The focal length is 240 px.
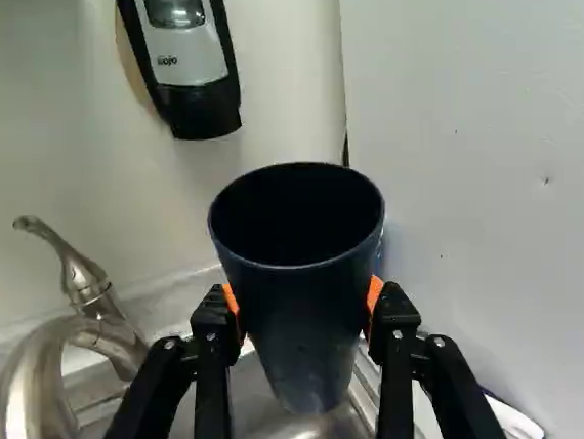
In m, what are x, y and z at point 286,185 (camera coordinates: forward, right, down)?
(0.126, -0.003, -0.017)

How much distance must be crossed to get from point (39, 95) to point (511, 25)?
0.504 metres

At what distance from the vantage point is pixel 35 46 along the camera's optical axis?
30.4 centimetres

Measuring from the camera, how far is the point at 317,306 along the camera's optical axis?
8.6cm

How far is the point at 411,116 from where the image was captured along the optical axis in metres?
0.280

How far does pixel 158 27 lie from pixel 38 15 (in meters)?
0.171

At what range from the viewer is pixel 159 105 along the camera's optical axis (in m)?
0.301

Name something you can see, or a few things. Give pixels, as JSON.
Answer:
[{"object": "dark cup", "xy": [298, 311]}]

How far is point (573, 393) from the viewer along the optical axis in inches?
7.18

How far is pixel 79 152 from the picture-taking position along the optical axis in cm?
35.5

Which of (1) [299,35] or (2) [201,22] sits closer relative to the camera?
(2) [201,22]

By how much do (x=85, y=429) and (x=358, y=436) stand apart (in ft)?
1.223

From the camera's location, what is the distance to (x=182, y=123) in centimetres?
30.7

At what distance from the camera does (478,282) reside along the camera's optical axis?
249 mm

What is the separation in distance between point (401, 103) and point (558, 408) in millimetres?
342

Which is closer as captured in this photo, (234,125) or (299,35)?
(234,125)

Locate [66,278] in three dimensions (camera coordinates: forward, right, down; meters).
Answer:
(0.300, -0.272, 0.072)

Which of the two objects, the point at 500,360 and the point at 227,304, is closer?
the point at 227,304
